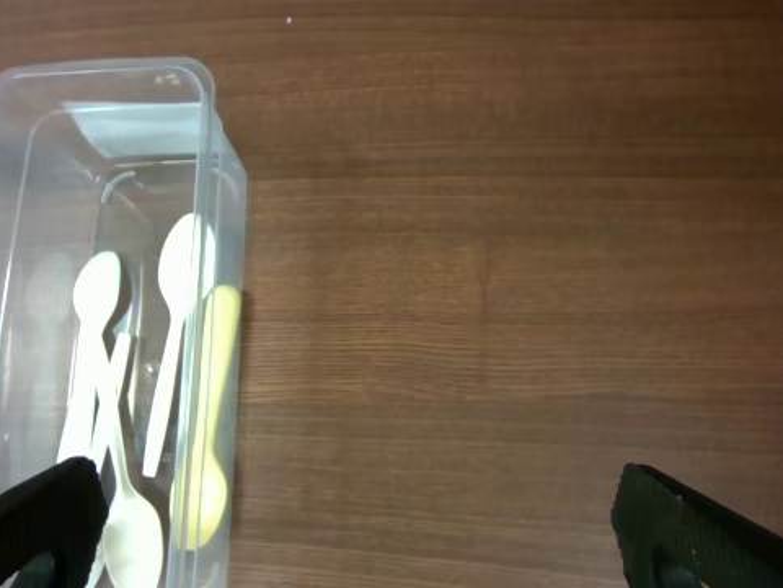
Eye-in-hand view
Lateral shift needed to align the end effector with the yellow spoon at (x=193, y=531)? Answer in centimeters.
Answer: left by 9.4 centimetres
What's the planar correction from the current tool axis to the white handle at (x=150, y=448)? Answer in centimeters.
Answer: left by 13.2 centimetres, then down by 15.7 centimetres
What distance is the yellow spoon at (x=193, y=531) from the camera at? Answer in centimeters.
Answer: 30.0 centimetres
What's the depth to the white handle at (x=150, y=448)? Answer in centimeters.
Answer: 33.4 centimetres
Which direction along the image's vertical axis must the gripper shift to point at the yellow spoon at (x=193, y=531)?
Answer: down
